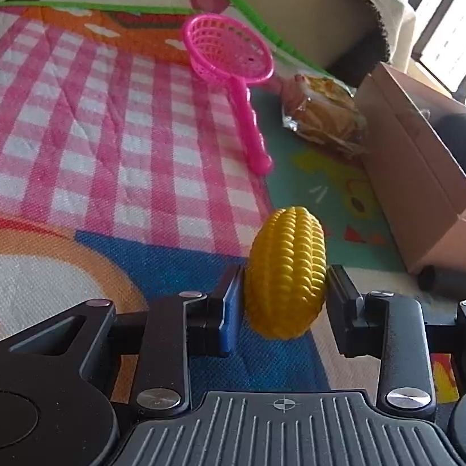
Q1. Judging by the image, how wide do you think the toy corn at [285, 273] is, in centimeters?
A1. About 2.7 centimeters.

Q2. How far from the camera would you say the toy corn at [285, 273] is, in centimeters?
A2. About 12.9 centimeters.

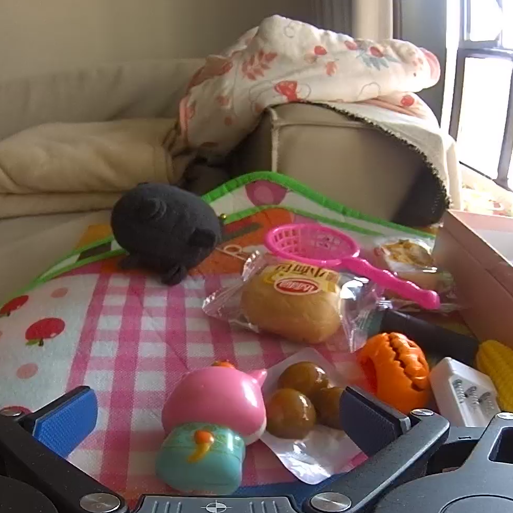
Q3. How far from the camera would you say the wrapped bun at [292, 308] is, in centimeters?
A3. About 24.8 centimeters.

